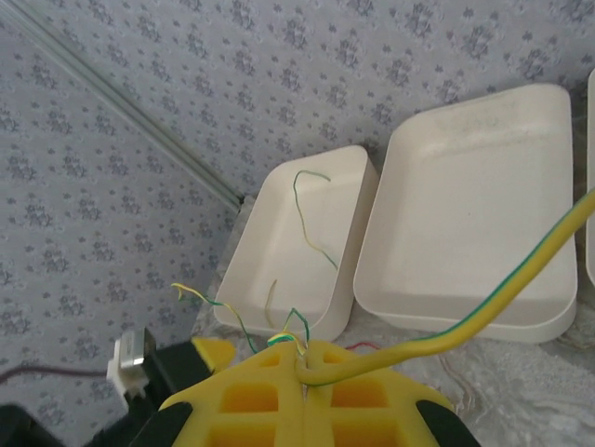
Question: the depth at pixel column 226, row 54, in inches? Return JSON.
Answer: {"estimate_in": 24.8}

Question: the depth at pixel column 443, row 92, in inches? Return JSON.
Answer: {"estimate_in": 22.9}

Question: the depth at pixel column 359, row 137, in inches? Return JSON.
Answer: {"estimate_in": 28.0}

